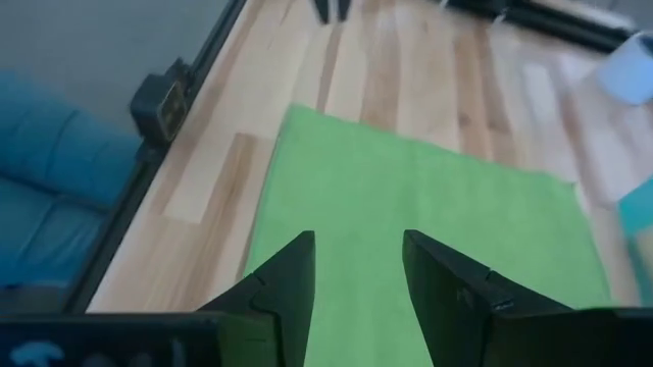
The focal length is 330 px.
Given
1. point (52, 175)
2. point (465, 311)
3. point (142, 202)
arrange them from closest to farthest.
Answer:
point (465, 311)
point (142, 202)
point (52, 175)

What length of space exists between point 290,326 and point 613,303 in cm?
44.1

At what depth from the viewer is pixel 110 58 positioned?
1.27 metres

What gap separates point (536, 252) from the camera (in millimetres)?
362

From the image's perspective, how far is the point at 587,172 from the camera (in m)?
0.45

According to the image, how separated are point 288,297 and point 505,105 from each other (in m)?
0.51

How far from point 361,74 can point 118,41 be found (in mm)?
1325

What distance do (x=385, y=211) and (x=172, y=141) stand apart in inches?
8.66

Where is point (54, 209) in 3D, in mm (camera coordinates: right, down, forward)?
(-428, 39, 513)

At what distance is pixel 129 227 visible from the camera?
269mm

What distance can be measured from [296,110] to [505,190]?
10.47 inches

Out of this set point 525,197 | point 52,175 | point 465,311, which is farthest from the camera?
point 52,175

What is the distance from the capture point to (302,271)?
0.08 metres

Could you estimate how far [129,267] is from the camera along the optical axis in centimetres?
25.5

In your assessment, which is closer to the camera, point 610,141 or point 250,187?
point 250,187

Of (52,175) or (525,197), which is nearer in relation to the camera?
(525,197)

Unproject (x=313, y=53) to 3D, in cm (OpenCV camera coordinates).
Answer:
(-1.8, -17.1, 42.8)

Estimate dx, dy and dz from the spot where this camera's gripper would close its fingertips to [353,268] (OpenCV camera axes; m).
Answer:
(0.013, 0.057, 0.190)

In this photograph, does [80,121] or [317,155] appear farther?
[80,121]

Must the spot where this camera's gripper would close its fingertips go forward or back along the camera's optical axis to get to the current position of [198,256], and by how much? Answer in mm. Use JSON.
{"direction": "forward", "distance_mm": 162}

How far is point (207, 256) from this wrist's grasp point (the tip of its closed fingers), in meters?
0.20

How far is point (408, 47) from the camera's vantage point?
1.594 ft

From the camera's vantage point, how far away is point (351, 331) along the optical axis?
0.894 feet

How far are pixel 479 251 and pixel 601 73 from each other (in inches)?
18.45

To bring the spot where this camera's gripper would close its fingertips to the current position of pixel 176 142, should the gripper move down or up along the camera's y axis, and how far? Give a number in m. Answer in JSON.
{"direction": "up", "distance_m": 0.060}

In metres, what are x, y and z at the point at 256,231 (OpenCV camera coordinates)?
(-0.063, 0.042, 0.293)

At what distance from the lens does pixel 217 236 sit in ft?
0.93
